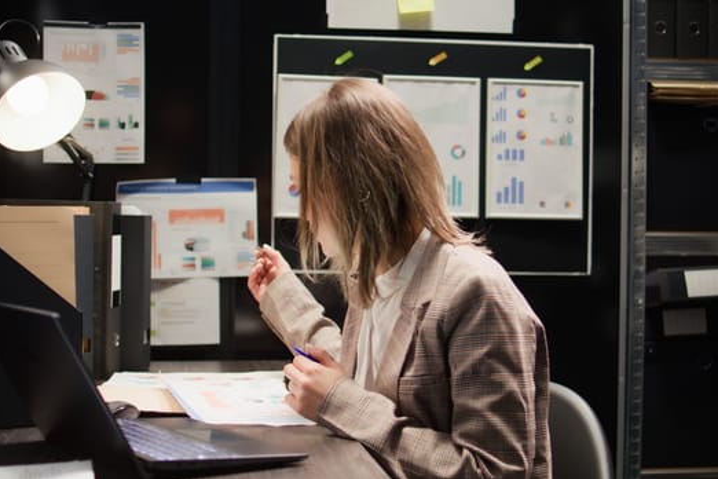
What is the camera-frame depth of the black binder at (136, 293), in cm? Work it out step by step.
Edge pixels: (134, 214), (134, 371)
Actual span across the view ≈ 33.1 cm
Span in pixels = 371 - 214 = 157 px
Focal length ≈ 820 px
Depth = focal length * actual span / span in pixels = 820 * 33.1 / 157 = 172.9 cm
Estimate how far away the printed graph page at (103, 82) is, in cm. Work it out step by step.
Edge pixels: (95, 24), (96, 163)
Actual span across the view ≈ 35.4 cm
Span in pixels = sqrt((96 - 95)^2 + (163 - 24)^2) = 139 px
Depth = focal length * actual span / span in pixels = 820 * 35.4 / 139 = 208.8 cm
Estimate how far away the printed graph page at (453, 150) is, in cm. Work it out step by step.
Edge pixels: (455, 77), (455, 217)
Actual span across the view ≈ 37.5 cm
Span in pixels = 217 - 77 = 140 px
Depth = focal length * actual span / span in pixels = 820 * 37.5 / 140 = 219.6 cm
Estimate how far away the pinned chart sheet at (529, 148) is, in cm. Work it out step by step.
Edge pixels: (534, 79), (534, 219)
Actual span across the view ≈ 37.8 cm
Span in pixels = 219 - 79 = 140 px
Depth = focal length * actual span / span in pixels = 820 * 37.8 / 140 = 221.4 cm
